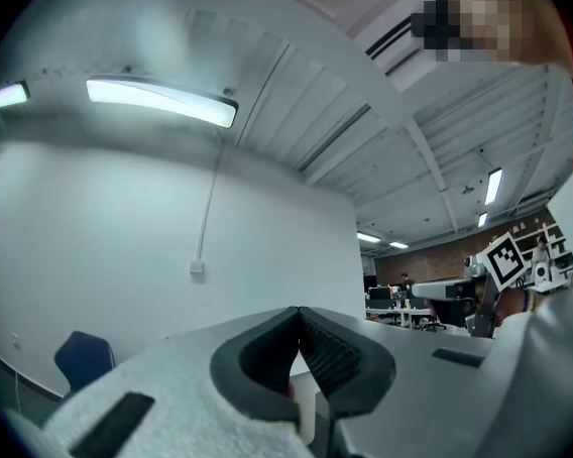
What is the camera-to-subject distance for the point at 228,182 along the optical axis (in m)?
1.351

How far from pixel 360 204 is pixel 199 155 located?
8.609 feet

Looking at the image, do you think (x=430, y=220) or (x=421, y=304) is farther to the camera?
(x=430, y=220)

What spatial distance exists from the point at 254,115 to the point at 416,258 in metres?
6.137

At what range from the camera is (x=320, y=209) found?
6.162ft

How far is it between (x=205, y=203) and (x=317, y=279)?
50.52 inches

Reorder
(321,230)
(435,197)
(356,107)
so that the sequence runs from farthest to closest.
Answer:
(435,197) > (321,230) > (356,107)

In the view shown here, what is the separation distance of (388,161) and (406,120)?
855 millimetres

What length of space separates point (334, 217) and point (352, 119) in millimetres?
1192

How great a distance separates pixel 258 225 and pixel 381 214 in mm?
2859

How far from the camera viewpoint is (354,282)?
180.0 centimetres

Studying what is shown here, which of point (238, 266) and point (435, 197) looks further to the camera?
point (435, 197)

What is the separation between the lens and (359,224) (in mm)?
3519

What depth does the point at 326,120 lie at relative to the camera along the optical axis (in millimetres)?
1215

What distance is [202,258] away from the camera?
1.046 meters

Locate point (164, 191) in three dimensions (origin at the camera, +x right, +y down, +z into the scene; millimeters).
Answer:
(-970, -303, 1031)

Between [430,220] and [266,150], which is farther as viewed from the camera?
[430,220]

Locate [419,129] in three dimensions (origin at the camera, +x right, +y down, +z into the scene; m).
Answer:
(1.174, -0.915, 0.940)

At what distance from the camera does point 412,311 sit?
2.477 meters

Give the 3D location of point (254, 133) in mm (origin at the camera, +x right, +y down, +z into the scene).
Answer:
(-331, -963, 1391)

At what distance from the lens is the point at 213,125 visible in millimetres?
1255

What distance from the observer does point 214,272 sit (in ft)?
3.476

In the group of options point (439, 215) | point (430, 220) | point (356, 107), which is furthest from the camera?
point (430, 220)
